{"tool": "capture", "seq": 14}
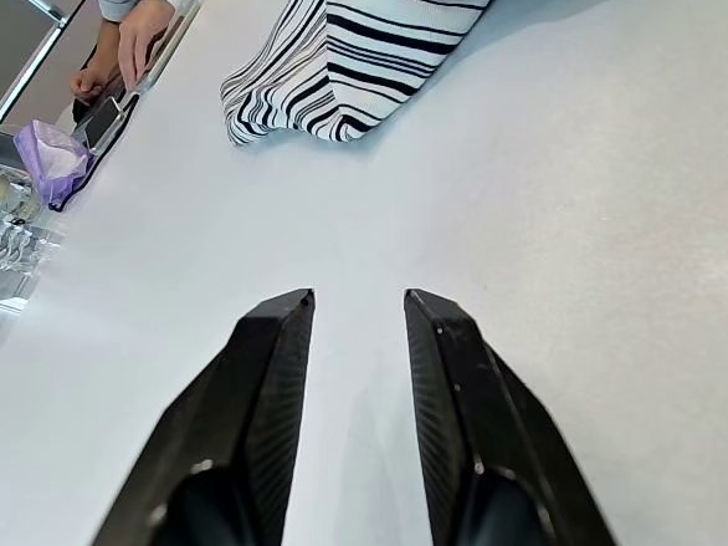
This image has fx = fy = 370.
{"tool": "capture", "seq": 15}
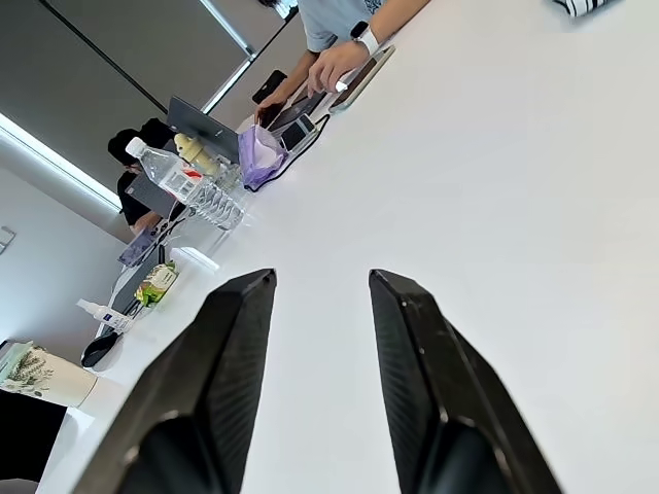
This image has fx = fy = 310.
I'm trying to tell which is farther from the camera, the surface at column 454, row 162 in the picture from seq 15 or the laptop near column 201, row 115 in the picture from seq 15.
laptop near column 201, row 115 in the picture from seq 15
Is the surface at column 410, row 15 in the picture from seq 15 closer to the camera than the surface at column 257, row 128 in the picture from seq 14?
no
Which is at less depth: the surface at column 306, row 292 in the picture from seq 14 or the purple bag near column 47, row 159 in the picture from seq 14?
surface at column 306, row 292 in the picture from seq 14
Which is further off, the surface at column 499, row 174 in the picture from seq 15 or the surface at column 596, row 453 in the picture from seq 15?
surface at column 499, row 174 in the picture from seq 15
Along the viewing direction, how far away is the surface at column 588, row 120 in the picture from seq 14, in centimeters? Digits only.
13.1
